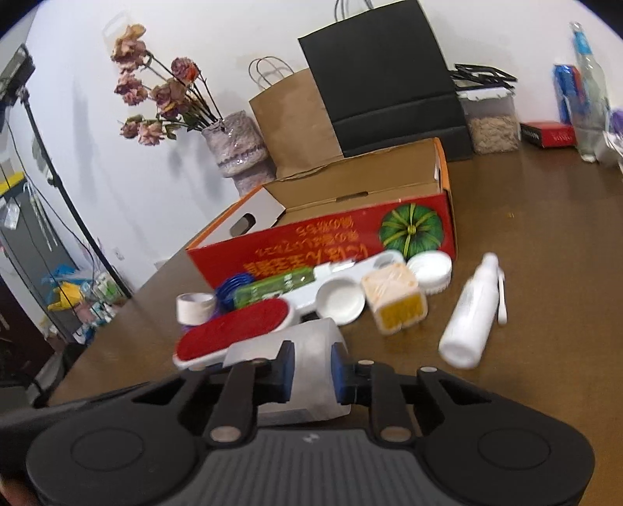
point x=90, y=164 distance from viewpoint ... 1.089 meters.
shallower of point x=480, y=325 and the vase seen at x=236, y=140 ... Point x=480, y=325.
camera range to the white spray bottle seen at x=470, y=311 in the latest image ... 0.168 meters.
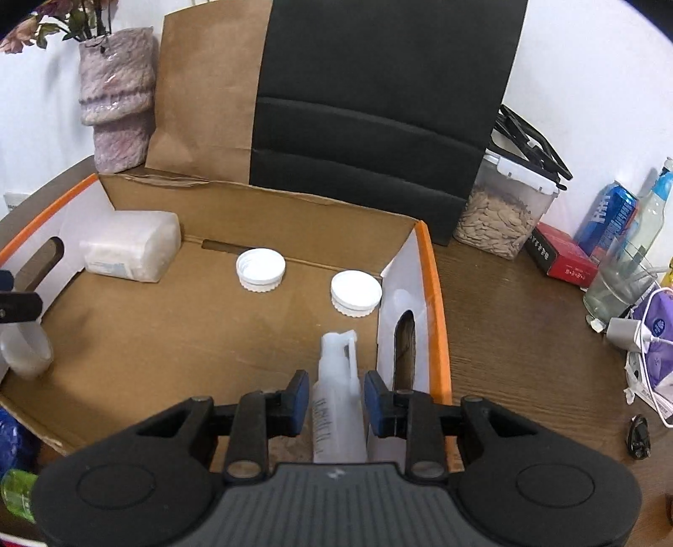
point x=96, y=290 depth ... 0.221 meters.
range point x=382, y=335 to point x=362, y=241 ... 0.084 meters.
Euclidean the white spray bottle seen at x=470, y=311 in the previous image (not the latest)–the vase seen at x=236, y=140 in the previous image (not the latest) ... 0.658 meters.
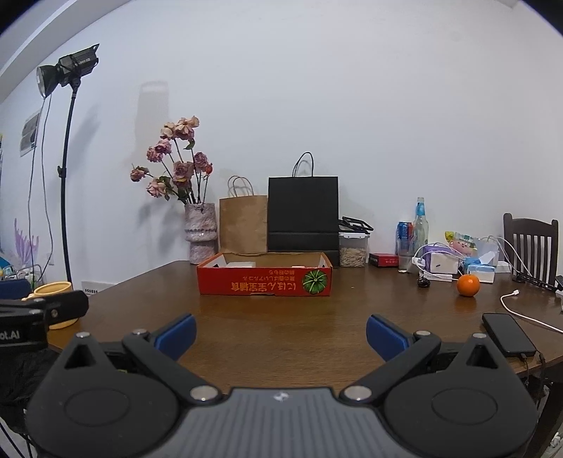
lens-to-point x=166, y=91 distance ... 1.026 meters.
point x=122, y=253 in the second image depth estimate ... 0.213 meters.
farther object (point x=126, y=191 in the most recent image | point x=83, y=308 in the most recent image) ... Point x=126, y=191 in the most recent image.
